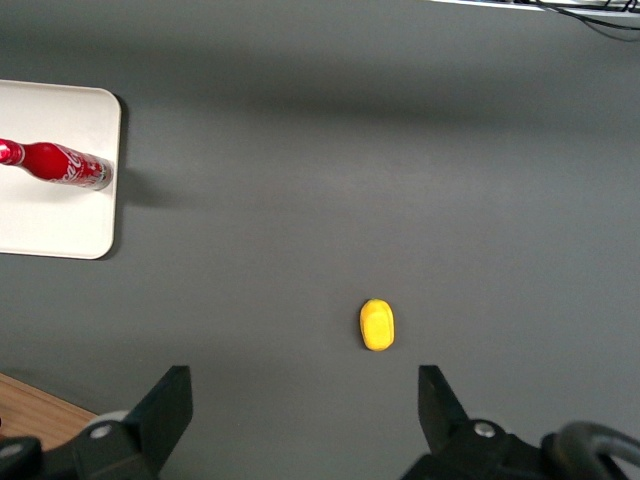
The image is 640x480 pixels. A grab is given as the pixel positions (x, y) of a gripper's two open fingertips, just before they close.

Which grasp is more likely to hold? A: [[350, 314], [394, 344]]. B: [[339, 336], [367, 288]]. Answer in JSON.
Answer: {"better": "A", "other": "slips"}

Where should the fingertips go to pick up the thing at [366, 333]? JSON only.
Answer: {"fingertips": [[352, 322], [396, 321]]}

